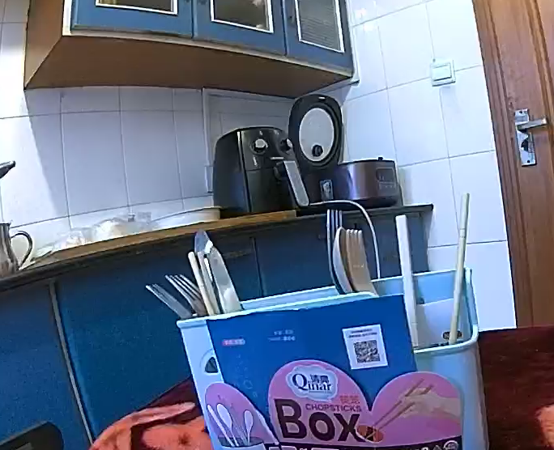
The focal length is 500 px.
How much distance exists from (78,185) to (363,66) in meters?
1.067

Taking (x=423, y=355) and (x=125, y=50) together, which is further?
(x=125, y=50)

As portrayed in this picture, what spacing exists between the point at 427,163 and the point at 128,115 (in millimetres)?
987

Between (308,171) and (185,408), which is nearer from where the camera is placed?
(185,408)

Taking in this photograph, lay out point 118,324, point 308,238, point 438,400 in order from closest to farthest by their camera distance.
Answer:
point 438,400 → point 118,324 → point 308,238

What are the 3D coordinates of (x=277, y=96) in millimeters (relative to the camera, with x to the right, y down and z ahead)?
(-21, -503, 1918)

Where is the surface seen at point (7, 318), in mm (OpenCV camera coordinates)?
(-435, 109, 699)

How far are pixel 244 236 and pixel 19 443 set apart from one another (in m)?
0.904

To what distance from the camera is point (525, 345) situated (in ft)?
1.461

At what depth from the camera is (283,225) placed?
1.160m

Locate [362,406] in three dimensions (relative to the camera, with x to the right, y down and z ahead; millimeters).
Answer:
(45, 98, 252)

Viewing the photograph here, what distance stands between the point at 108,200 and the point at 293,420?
4.098ft

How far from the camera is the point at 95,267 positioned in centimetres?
82.1

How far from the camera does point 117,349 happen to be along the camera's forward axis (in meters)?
0.821

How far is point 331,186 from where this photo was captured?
5.216 feet

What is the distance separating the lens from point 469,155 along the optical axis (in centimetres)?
153.2

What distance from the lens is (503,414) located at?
0.300 meters

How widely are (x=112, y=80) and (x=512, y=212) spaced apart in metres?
1.279

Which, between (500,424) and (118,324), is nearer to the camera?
(500,424)

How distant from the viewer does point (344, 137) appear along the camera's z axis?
1861mm

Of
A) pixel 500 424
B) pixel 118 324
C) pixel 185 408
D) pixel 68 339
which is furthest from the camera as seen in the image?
pixel 118 324

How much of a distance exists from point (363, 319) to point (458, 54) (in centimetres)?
152.5

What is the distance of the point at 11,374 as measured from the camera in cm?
68.4
